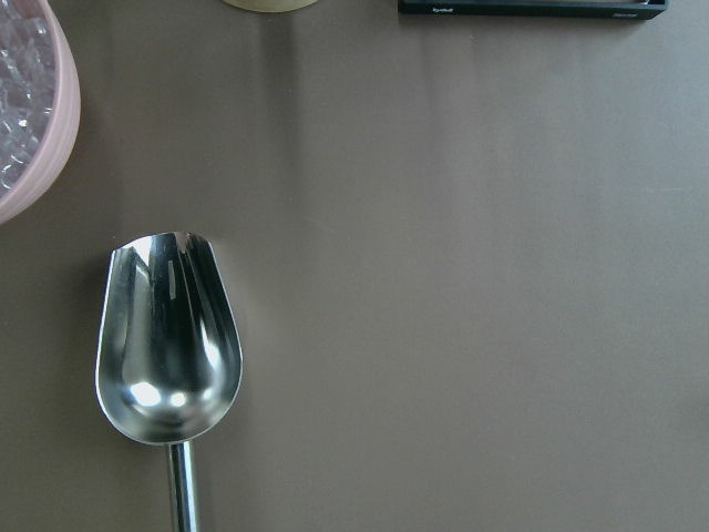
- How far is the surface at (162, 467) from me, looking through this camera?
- 14.9 inches
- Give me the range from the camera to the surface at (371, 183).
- 15.5 inches
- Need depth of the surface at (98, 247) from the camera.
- 14.9 inches
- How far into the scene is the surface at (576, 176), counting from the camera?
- 15.9 inches
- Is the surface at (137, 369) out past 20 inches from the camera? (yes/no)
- No
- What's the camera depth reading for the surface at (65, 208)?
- 14.8 inches
